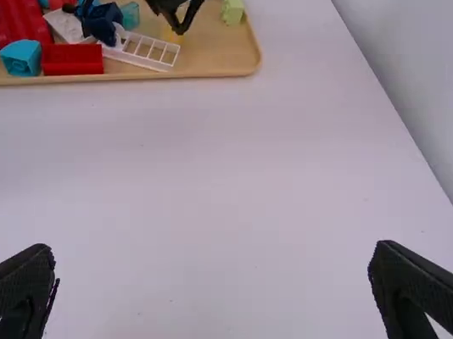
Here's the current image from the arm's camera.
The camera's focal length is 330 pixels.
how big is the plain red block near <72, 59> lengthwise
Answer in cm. Roughly 6.5 centimeters.
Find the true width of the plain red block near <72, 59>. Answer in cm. Roughly 3.5 centimeters.
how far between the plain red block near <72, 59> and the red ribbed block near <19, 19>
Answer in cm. Roughly 8.6 centimeters.
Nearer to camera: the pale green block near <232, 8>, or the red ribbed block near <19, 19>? The red ribbed block.
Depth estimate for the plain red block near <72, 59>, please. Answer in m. Roughly 0.368 meters.
